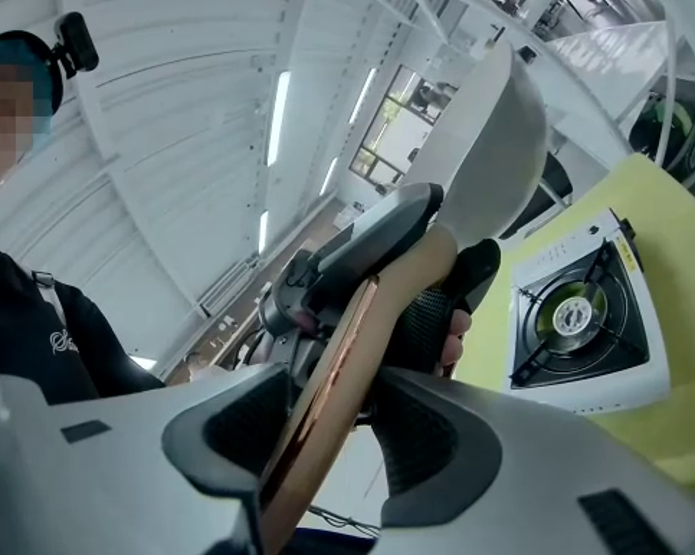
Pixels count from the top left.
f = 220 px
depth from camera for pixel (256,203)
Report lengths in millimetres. 3639 mm.
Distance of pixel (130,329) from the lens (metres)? 2.269 m.
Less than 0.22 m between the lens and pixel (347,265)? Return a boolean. True
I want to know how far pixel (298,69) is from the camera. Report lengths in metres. 2.063 m.
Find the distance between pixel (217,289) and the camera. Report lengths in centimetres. 397.9 cm.
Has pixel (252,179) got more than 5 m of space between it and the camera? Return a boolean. False
